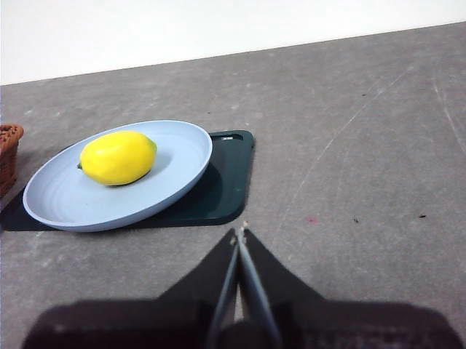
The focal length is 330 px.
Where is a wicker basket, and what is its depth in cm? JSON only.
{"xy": [12, 132], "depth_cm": 39.3}
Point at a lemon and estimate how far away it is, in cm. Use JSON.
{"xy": [119, 156], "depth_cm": 32.9}
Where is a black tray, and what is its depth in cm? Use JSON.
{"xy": [215, 200], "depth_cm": 32.2}
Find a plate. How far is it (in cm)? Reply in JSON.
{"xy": [62, 198], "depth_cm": 35.0}
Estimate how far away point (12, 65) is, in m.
0.77
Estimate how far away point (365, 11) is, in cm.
65.0
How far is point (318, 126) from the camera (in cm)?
41.2
